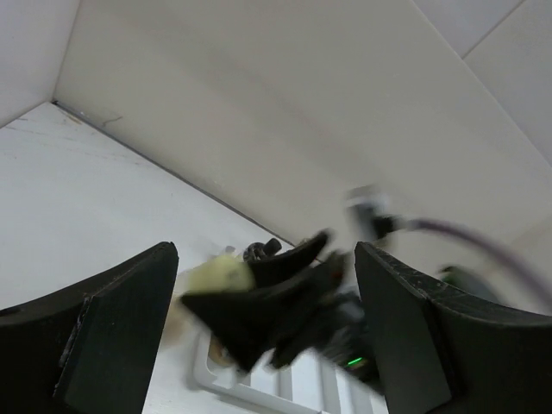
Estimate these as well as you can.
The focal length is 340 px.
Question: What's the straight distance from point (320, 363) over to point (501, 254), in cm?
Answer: Close to 67.0 cm.

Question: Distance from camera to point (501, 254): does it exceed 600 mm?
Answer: yes

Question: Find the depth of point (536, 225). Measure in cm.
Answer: 90.9 cm from the camera.

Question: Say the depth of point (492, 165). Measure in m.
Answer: Roughly 0.791 m.

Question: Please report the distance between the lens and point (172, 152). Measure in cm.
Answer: It's about 74.8 cm away.

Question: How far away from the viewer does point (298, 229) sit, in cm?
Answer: Estimated at 89.1 cm.

